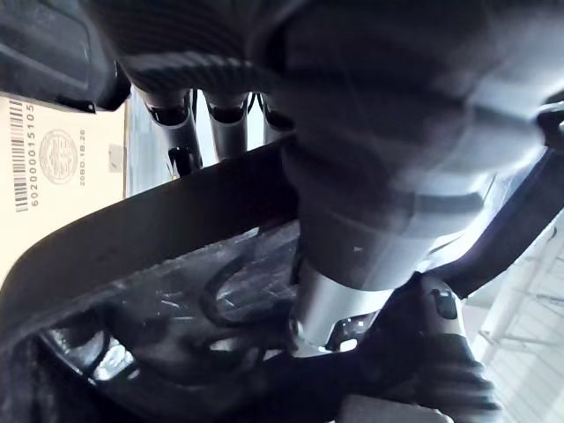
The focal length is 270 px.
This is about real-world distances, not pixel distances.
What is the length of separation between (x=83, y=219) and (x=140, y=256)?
32mm

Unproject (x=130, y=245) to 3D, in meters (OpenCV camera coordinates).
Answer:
(-0.054, 0.008, 0.091)

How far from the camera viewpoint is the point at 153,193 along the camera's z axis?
0.328ft

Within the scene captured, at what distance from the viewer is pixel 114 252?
9.1cm

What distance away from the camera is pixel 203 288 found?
0.334 ft

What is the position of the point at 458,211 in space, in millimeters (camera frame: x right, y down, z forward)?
(41, -2, 63)

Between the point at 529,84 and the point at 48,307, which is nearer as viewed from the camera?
the point at 529,84

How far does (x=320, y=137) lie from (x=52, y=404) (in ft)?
0.48

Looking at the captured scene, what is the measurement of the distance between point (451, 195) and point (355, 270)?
1.22 inches

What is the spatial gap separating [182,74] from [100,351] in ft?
0.39

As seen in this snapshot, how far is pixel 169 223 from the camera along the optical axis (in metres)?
0.09

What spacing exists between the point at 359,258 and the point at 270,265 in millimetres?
41

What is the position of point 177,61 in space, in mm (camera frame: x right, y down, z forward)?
(-32, -47, 77)

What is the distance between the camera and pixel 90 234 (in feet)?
0.31

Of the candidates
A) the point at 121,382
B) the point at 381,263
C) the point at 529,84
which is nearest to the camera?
the point at 529,84

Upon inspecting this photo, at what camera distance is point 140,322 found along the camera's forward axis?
0.11 meters

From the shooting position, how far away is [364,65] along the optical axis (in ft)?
0.16

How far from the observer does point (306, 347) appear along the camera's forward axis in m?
0.11

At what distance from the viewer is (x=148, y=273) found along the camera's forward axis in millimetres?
87

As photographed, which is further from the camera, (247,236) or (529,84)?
(247,236)

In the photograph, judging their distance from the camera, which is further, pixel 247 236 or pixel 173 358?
pixel 173 358

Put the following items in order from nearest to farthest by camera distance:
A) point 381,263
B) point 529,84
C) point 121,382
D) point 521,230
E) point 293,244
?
point 529,84 → point 381,263 → point 293,244 → point 121,382 → point 521,230

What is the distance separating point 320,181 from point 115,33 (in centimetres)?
6.5
